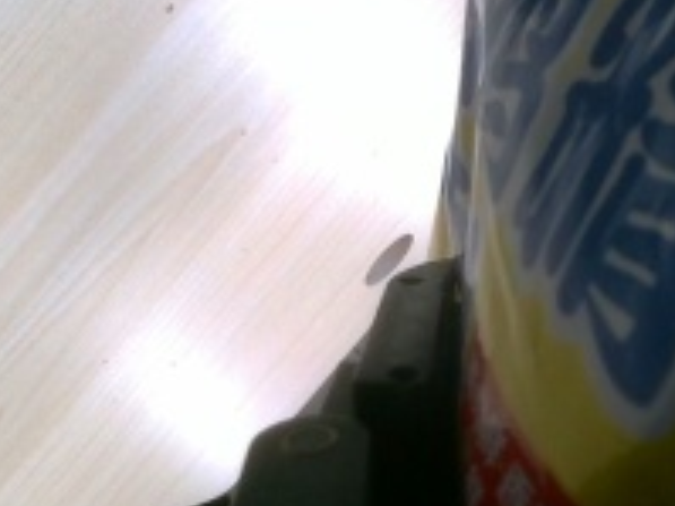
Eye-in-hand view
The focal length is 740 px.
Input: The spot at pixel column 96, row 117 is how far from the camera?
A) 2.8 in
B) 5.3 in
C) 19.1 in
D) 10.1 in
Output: D) 10.1 in
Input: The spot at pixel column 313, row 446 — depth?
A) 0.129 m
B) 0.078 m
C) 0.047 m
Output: B) 0.078 m
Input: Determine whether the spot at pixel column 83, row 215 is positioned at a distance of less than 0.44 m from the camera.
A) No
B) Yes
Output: B) Yes
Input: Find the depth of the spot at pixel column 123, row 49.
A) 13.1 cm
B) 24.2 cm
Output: B) 24.2 cm
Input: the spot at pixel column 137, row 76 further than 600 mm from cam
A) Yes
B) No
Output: B) No
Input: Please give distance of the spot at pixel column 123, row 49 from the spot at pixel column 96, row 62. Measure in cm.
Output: 0.9 cm.
